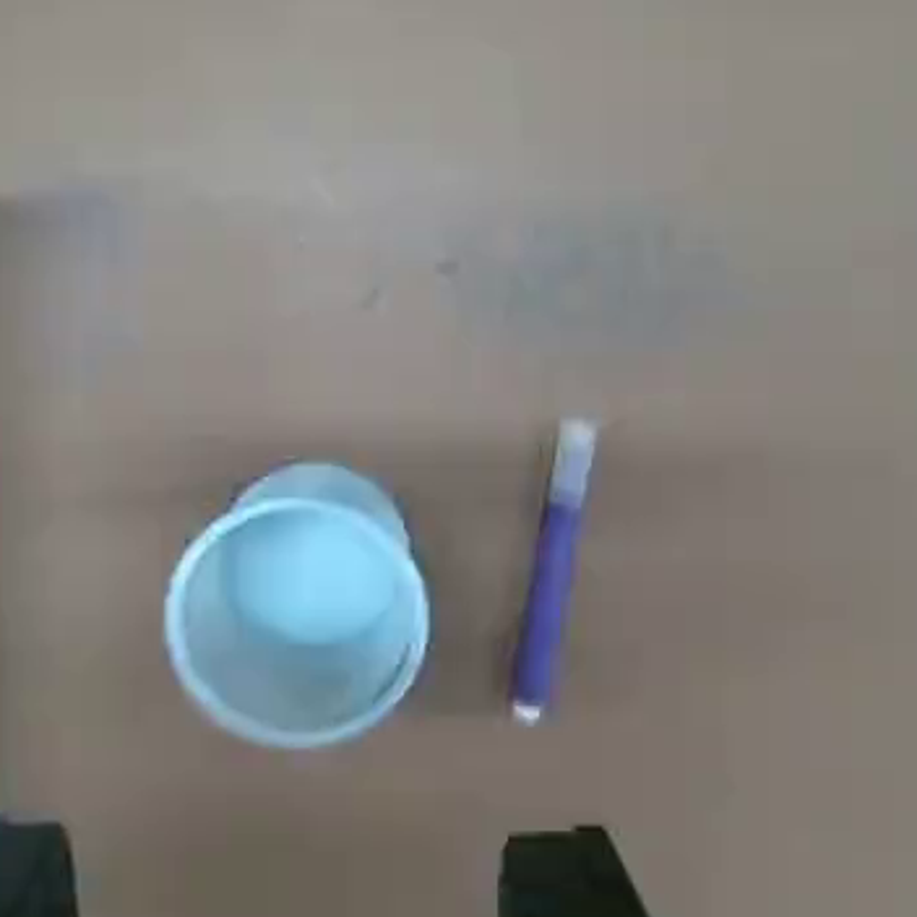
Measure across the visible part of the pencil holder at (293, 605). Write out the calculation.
Real span: about 9.5 cm
Opposite edges: (203, 707), (400, 525)
Span in the image = sqrt((400 - 203)^2 + (707 - 525)^2) = 268 px
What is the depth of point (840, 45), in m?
0.398
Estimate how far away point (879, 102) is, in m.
0.402
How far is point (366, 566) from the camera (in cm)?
43.8
